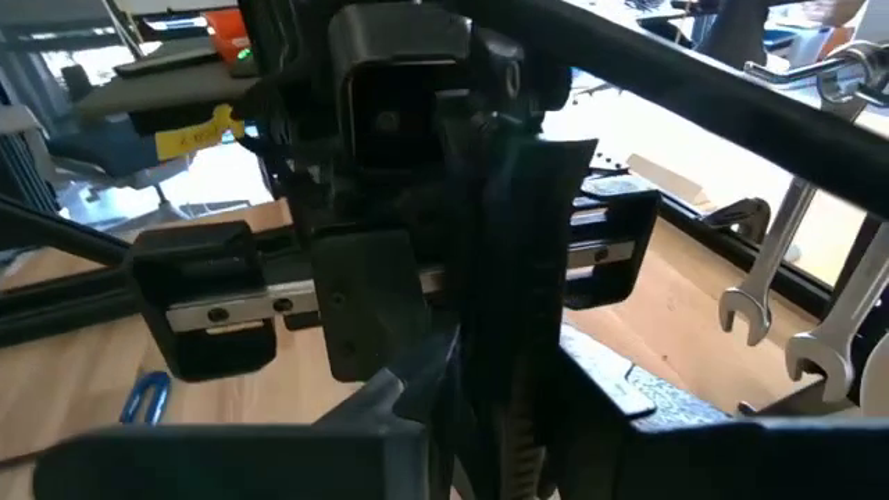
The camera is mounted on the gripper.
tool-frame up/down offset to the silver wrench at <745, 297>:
down 49 mm
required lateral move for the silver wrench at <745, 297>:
right
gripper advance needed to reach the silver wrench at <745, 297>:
114 mm
